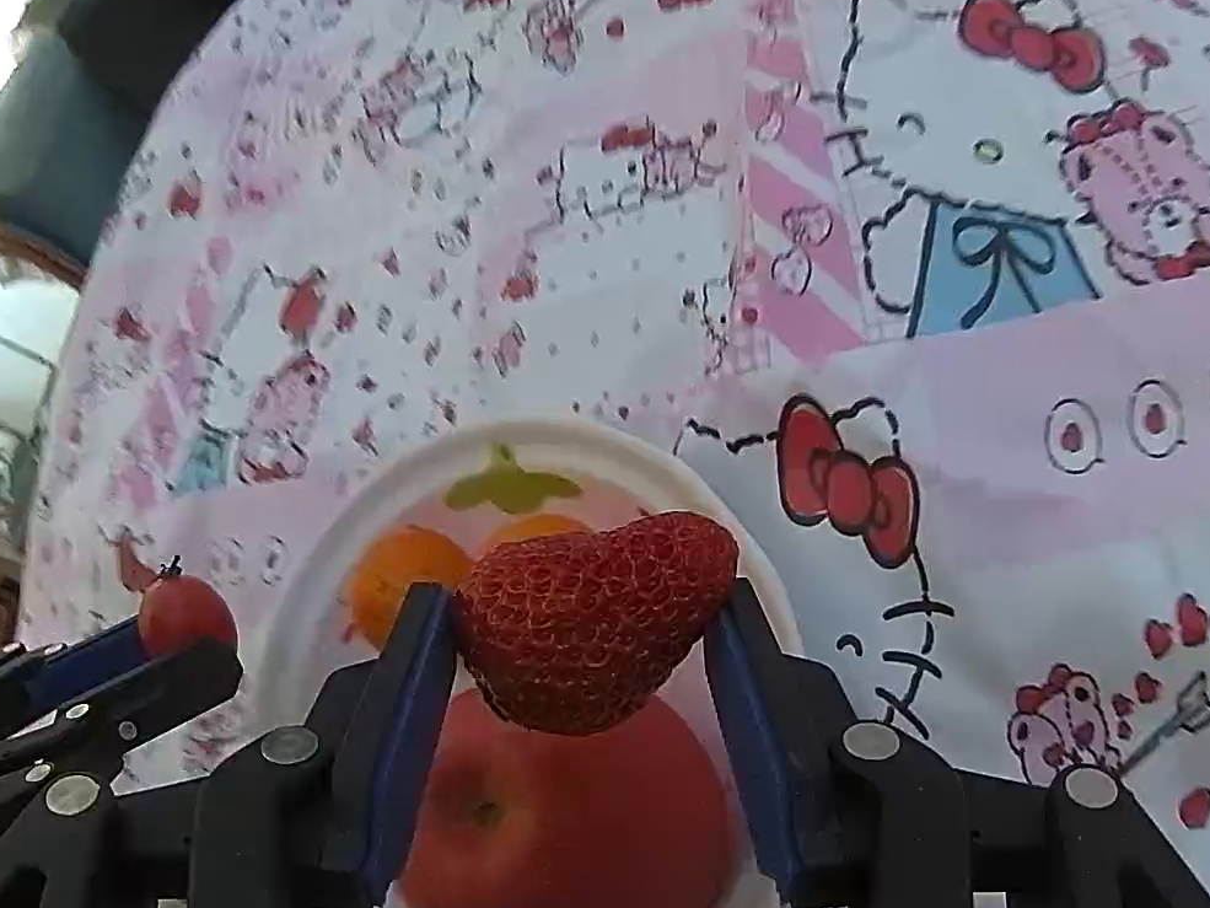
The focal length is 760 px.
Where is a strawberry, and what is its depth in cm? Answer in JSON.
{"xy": [596, 619], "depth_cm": 10.9}
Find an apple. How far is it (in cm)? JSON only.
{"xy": [565, 834], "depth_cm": 13.7}
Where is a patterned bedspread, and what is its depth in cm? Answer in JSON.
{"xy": [1102, 454], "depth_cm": 14.3}
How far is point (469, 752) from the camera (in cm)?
15.3
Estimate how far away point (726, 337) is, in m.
0.21
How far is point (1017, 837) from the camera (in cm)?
6.2
